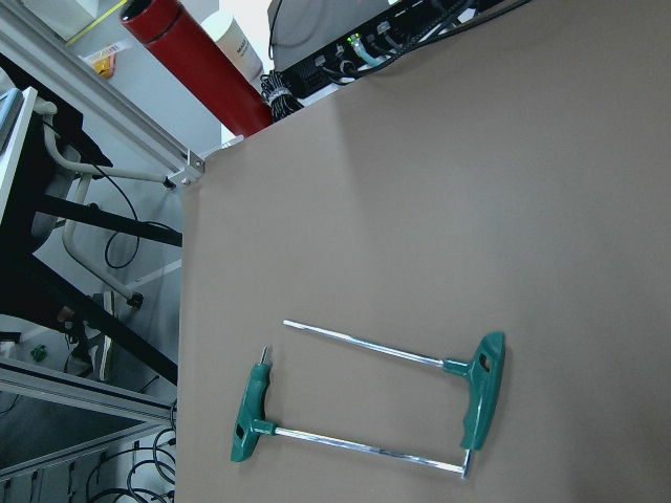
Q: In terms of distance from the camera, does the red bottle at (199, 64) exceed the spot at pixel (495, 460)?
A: Yes.
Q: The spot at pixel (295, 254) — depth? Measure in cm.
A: 48.2 centimeters.
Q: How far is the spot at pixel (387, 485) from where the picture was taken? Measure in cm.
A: 34.4 centimeters.
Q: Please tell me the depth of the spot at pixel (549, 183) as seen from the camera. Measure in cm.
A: 38.4 centimeters.
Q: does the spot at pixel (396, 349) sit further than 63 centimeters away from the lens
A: No.
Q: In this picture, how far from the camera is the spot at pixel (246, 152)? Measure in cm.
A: 58.4 centimeters.
